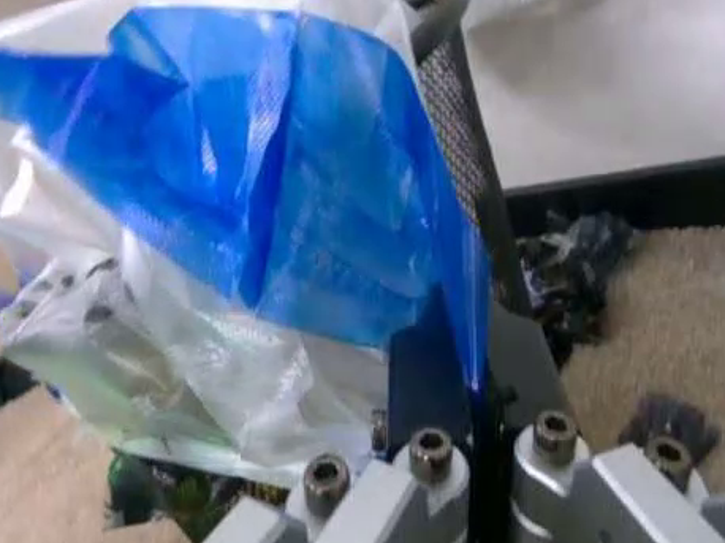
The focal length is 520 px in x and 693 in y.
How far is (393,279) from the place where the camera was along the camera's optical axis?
124 millimetres

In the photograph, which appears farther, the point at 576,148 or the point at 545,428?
the point at 576,148

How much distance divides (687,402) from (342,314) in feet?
1.068

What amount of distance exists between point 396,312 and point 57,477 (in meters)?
1.014

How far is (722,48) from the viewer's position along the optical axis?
0.374 metres

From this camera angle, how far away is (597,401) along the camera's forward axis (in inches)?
15.37

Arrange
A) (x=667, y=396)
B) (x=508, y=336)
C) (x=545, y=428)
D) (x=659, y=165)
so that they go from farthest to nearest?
(x=659, y=165) > (x=667, y=396) > (x=508, y=336) > (x=545, y=428)

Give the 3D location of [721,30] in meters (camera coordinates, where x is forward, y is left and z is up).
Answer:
(0.370, -0.270, 0.136)

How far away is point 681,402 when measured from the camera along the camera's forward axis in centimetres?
34.4

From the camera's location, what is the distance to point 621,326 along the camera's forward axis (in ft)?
1.396

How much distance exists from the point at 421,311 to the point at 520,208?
0.480 m

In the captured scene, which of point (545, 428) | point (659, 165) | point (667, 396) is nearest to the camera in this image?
point (545, 428)

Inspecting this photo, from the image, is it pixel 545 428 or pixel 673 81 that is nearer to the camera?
pixel 545 428

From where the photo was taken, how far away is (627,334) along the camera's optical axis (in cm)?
41.4

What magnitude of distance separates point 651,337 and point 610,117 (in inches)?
6.24

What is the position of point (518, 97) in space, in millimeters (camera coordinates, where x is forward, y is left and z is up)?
(517, -159, 132)

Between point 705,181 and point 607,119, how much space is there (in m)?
0.093

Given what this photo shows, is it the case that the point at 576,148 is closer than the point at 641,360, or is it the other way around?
the point at 641,360

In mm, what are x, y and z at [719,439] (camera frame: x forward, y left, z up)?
(314, -234, -82)

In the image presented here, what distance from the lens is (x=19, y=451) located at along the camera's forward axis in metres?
1.150

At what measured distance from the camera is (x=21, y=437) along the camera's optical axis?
121.6 cm

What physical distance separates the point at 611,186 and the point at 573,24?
0.122 metres

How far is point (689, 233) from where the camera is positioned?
0.444 metres
